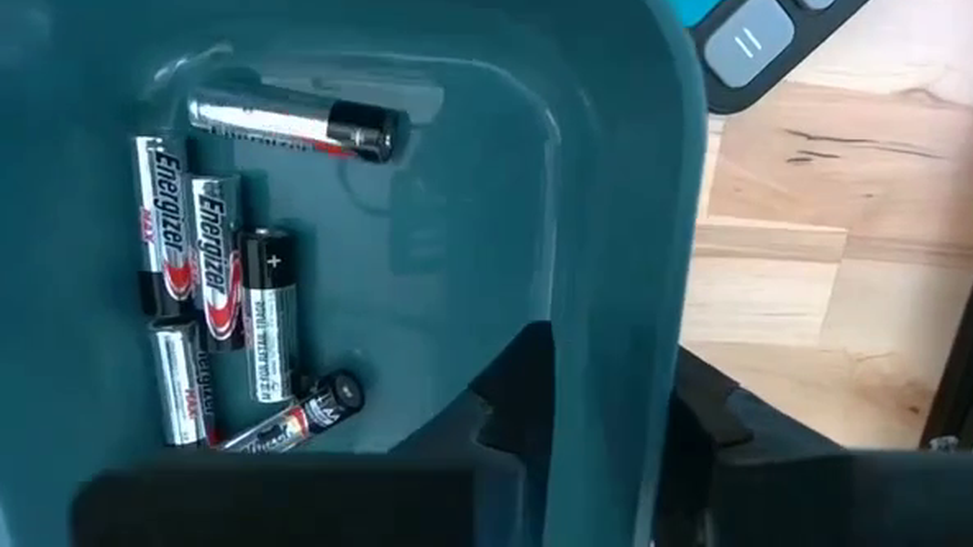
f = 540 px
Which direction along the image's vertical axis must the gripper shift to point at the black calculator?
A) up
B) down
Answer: A) up
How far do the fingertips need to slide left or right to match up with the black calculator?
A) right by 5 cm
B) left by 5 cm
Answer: A) right by 5 cm
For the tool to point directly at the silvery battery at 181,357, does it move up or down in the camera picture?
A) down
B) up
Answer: A) down
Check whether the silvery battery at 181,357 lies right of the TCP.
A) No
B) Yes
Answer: A) No
